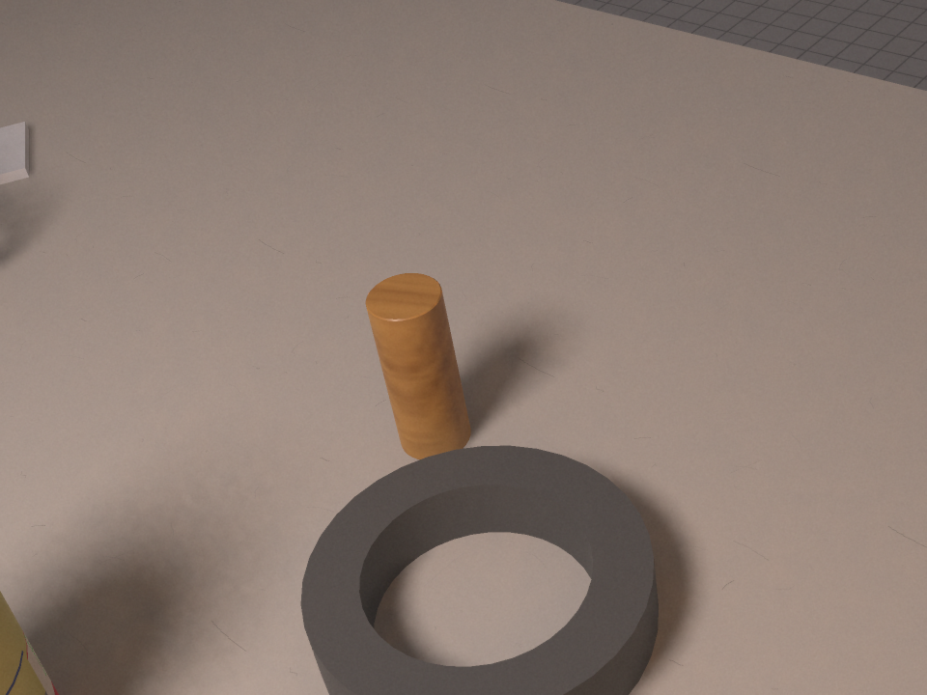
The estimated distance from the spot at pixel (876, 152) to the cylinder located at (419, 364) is 27 cm.
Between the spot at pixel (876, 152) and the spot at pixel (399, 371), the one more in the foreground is the spot at pixel (399, 371).
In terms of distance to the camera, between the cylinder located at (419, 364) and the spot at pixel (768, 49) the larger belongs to the spot at pixel (768, 49).
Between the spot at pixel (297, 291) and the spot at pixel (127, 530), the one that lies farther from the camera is the spot at pixel (297, 291).
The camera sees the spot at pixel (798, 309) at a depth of 55 cm.
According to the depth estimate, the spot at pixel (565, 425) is 52 cm from the camera.
